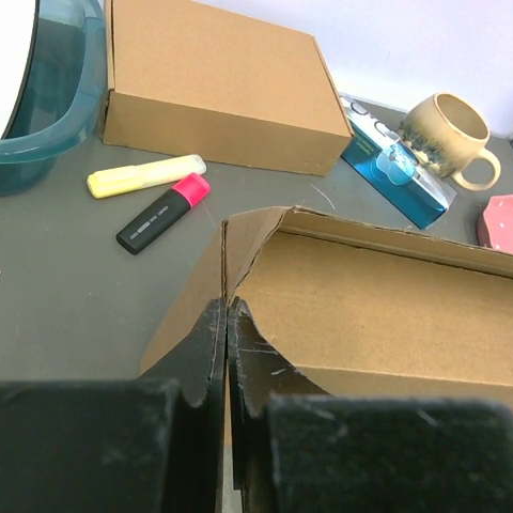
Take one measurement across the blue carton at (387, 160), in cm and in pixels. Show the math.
Actual size ≈ 6.0 cm
Endpoints: (368, 182), (403, 144)
Apparent size = √((403 − 368)² + (182 − 144)²) = 52 px
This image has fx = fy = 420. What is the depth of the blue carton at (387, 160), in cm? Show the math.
Depth = focal length × actual size / apparent size = 420 × 6.0 / 52 = 48.5 cm
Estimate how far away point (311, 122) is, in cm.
43.7
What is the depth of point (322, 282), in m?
0.19
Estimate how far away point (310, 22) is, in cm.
54.3
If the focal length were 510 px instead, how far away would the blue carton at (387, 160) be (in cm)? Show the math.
Depth = focal length × actual size / apparent size = 510 × 6.0 / 52 = 58.8 cm
